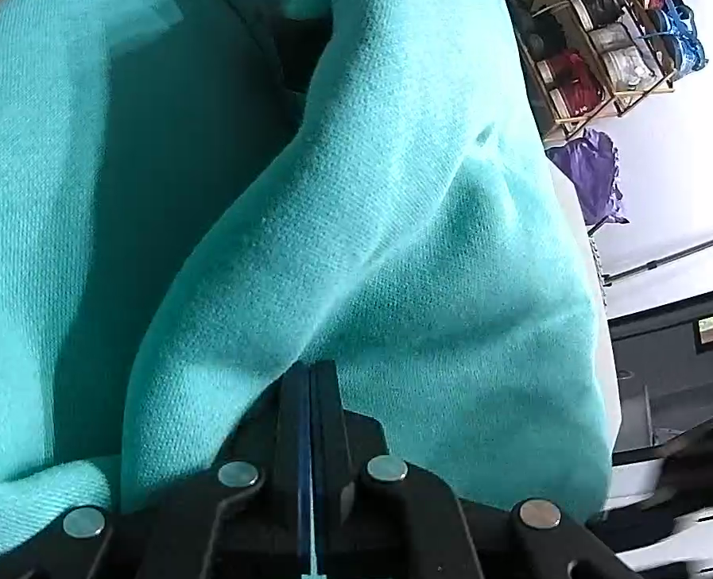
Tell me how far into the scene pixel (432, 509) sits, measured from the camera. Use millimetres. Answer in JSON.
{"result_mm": 72}

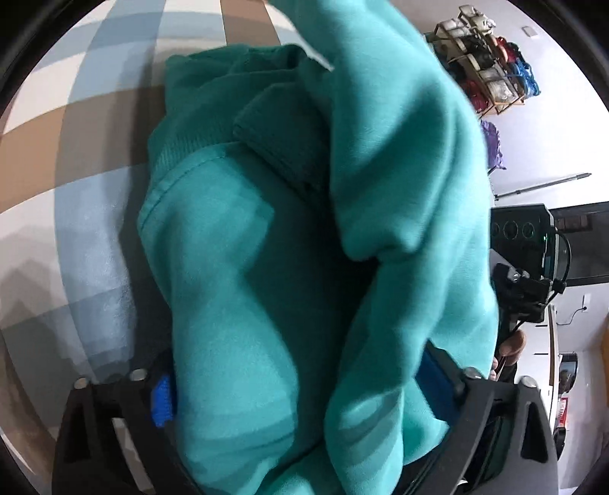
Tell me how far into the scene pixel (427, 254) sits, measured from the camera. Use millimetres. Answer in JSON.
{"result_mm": 69}

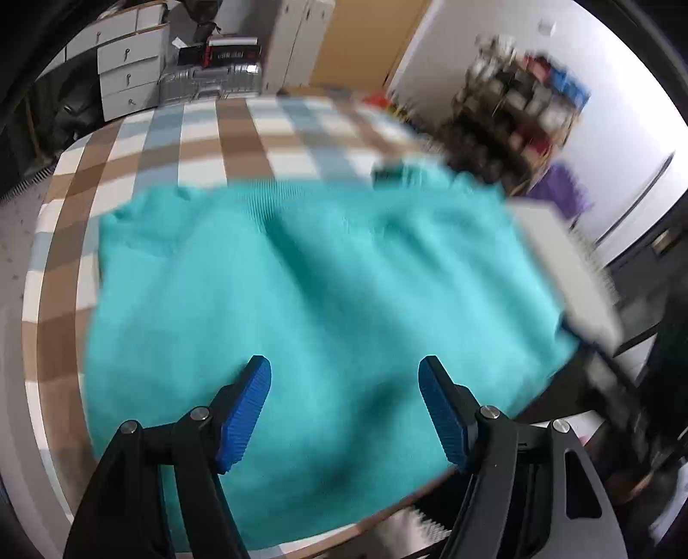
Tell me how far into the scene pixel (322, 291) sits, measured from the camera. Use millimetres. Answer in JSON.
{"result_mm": 169}

